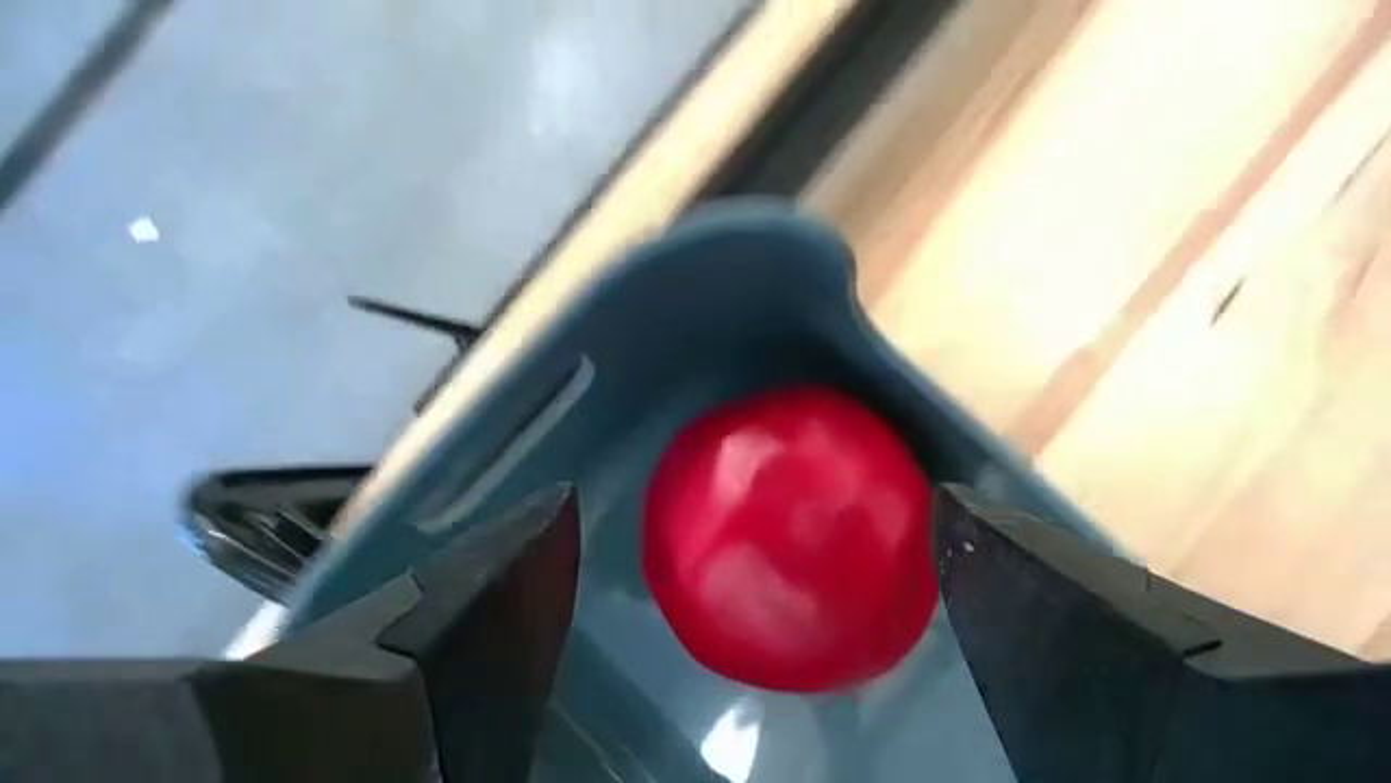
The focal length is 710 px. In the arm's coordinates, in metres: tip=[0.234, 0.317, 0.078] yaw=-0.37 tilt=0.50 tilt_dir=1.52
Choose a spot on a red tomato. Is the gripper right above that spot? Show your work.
Red tomato: at (790, 573)
Spot straight below the gripper: (775, 514)
Offset right in the image ≈ 0.002 m
Offset up in the image ≈ -0.011 m
Image right, in the arm's axes = (cos(yaw), sin(yaw)) = (cos(-0.37), sin(-0.37)) = (0.932, -0.362)
Image up, in the arm's axes = (-sin(yaw), cos(yaw)) = (0.362, 0.932)
Move = offset right × image right + offset up × image up = 0.002 × (0.932, -0.362) + (-0.011) × (0.362, 0.932) = (-0.002, -0.011) m
Target = tip + move = (0.234, 0.317) + (-0.002, -0.011) = (0.232, 0.306) m
Distance to move = √((-0.002)² + (-0.011)²) = 0.011 m
Lined up (within 0.02 m)? 0.011 < 0.02, so yes
